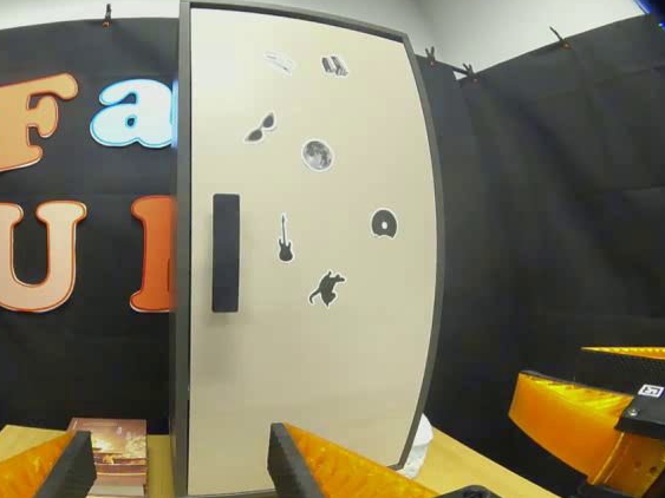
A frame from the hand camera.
How far is the cabinet door seen at (302, 246) away from the spot at (145, 266)? Roughly is fine.
I'd say 514mm.
How far is the spot at (47, 24) away from the spot at (190, 102)? Roughly is fine.
I'd say 904mm.
How far is the spot at (314, 124) away from the spot at (295, 315)? Roughly is fine.
I'd say 276mm.
How far is the spot at (367, 208) away from the spot at (106, 120)? Roughly is fine.
I'd say 744mm.
